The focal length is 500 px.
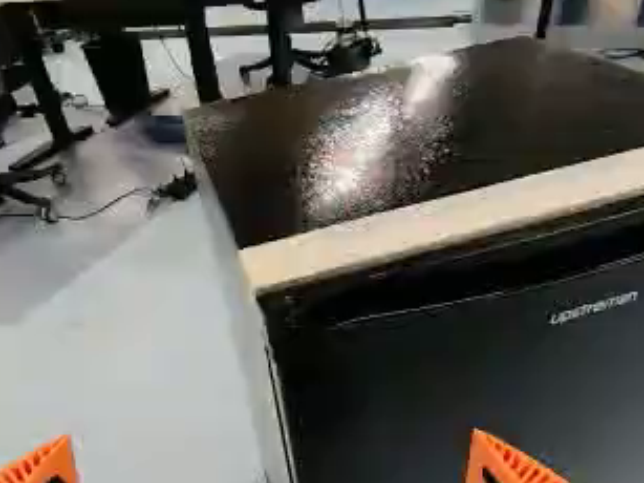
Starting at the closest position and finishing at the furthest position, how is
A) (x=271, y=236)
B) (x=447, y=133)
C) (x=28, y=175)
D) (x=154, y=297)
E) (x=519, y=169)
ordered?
(x=271, y=236)
(x=519, y=169)
(x=447, y=133)
(x=154, y=297)
(x=28, y=175)

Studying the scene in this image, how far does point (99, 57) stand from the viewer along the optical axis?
316.5 cm

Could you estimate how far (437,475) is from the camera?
43.2cm

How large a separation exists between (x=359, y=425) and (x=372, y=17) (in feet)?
15.46

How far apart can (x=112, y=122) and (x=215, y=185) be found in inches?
119.24

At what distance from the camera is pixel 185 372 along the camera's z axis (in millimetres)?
1301

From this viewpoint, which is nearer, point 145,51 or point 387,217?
point 387,217

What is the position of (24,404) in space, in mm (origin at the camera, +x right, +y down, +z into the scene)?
(-809, 434, 1233)

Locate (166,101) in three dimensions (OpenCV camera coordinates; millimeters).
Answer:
(-1023, -889, 3404)

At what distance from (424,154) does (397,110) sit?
0.347 ft

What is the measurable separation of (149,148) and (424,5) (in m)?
3.10

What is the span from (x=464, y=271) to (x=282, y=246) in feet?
0.40

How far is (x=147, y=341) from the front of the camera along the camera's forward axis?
55.97 inches

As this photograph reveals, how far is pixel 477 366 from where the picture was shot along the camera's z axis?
36.7 cm

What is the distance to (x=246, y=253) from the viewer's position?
0.35m

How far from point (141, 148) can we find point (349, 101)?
7.895 feet

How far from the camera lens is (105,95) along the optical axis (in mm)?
3300

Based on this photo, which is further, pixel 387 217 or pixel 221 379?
pixel 221 379

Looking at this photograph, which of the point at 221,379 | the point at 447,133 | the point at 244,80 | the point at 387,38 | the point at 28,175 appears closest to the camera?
the point at 447,133

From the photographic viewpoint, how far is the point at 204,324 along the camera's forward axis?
1472mm

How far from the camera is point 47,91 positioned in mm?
2660

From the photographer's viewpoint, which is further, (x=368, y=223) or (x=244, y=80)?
(x=244, y=80)

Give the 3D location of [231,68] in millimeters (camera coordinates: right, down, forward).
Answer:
(-644, -1174, 3722)
